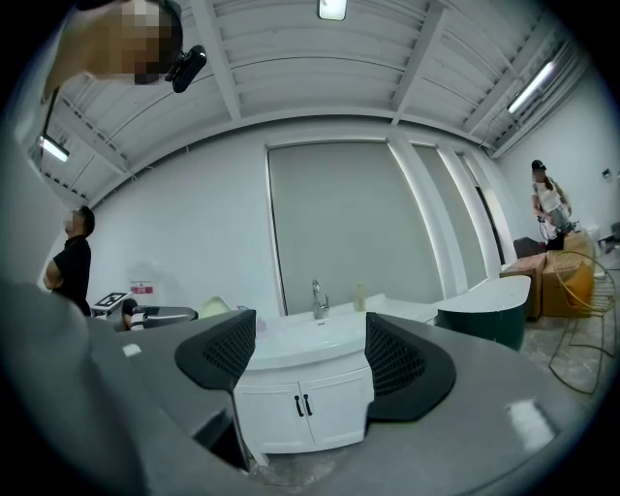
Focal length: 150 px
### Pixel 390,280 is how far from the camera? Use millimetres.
Around 1179 millimetres.

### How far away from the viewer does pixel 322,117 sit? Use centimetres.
Around 141.3 centimetres.

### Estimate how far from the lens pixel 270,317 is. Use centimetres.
I'd estimate 98.7 centimetres.

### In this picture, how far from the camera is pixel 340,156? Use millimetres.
Somewhere near 1489 millimetres.

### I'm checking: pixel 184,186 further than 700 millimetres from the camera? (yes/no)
yes

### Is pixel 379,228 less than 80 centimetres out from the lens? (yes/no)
no

